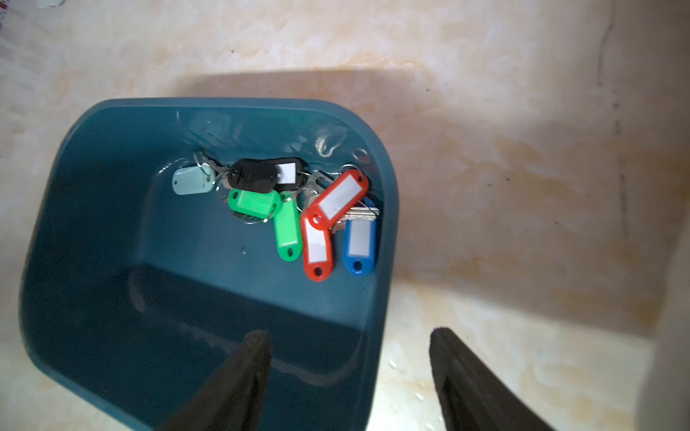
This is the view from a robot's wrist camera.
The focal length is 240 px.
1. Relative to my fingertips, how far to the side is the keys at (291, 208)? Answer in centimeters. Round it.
Left by 4cm
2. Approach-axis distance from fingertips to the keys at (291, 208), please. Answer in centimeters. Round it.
10cm
